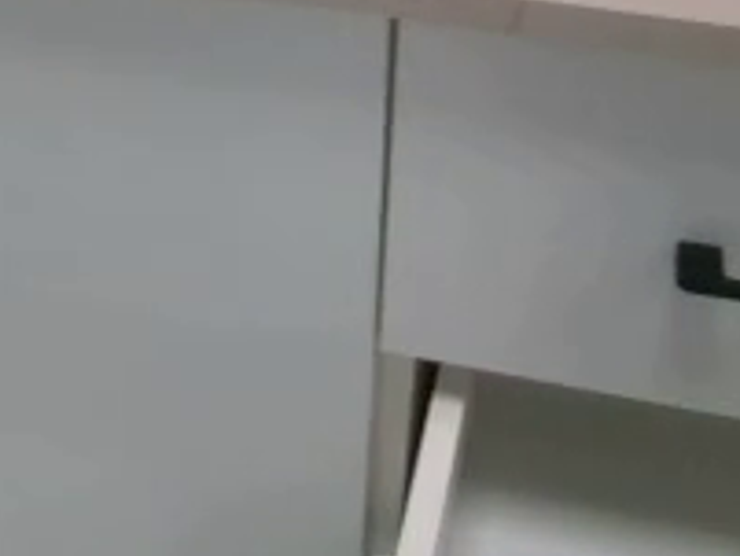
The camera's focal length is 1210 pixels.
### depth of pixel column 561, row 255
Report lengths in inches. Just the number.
22.4

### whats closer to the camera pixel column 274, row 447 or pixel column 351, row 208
pixel column 351, row 208

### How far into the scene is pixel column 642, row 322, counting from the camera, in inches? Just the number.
23.2

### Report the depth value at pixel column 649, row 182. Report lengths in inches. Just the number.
20.9

